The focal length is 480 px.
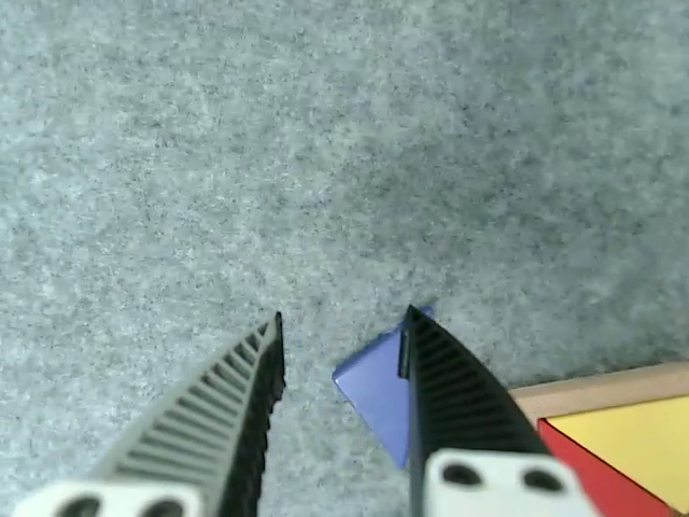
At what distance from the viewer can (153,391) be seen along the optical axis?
20.4cm

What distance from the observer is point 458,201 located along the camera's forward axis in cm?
18.7

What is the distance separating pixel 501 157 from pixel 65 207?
0.171 m

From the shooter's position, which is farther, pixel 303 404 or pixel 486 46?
pixel 303 404

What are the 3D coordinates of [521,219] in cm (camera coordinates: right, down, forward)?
(6.8, -1.6, 18.7)

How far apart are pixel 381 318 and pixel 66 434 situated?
14.3cm

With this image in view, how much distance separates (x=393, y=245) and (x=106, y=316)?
12.1 cm

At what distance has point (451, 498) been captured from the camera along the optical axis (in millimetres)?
71

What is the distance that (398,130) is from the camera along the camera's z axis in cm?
18.4

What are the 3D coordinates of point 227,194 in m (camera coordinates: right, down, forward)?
(-0.045, -0.026, 0.189)

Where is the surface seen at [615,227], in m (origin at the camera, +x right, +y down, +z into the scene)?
(0.104, -0.013, 0.187)

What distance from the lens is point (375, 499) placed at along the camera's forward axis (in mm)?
206

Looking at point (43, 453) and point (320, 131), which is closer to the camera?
point (320, 131)

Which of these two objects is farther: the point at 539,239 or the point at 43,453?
the point at 43,453

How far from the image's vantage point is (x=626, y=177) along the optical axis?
0.185 metres

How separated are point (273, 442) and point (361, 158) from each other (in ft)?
0.401

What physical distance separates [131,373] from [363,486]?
0.108 metres

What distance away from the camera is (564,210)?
0.186m

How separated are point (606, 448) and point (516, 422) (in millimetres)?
131

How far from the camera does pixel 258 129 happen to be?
0.610ft

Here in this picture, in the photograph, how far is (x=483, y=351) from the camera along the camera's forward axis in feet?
0.640
